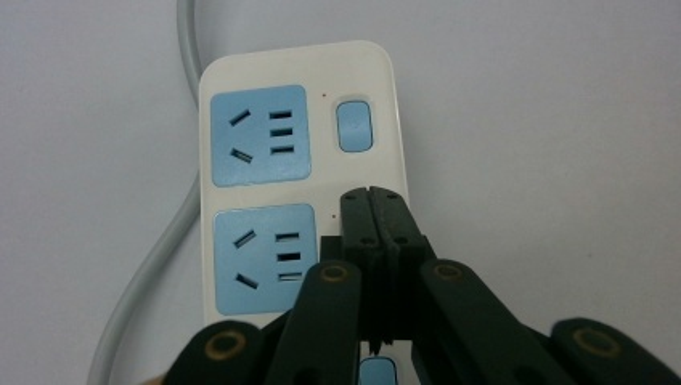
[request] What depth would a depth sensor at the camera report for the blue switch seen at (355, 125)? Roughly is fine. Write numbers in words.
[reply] Twelve centimetres.
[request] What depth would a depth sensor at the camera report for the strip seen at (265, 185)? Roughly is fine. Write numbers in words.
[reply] Twelve centimetres.
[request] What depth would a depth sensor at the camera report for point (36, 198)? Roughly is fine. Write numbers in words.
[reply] Fifteen centimetres.
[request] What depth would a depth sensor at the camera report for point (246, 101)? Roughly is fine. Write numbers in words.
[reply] Twelve centimetres.
